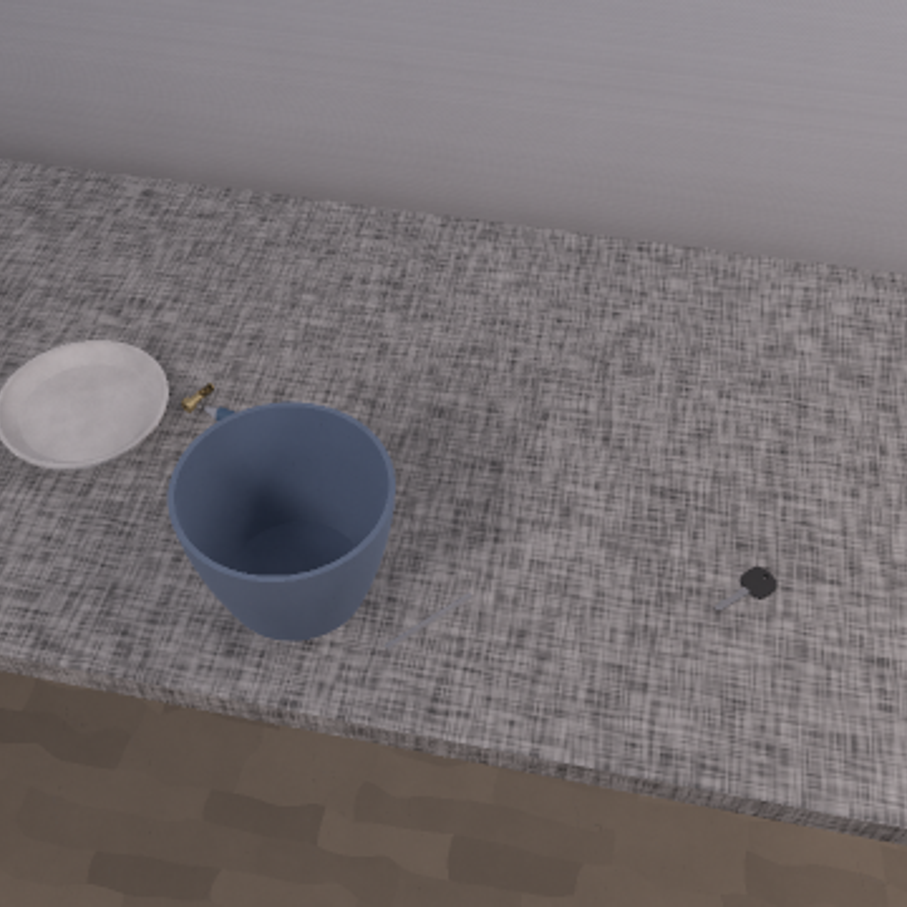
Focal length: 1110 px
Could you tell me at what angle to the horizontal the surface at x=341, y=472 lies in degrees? 78°
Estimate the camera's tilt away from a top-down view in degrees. 40°
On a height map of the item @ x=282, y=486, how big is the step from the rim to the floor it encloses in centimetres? 10.9 centimetres
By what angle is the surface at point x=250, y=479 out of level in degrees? 78°
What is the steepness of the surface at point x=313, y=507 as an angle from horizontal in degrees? 74°
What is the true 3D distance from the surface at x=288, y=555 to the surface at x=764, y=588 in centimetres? 35.4 centimetres
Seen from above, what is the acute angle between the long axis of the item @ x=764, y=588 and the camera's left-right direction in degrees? 33°
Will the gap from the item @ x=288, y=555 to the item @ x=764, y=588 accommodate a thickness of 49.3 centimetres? no
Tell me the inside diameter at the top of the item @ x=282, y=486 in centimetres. 14.3 centimetres
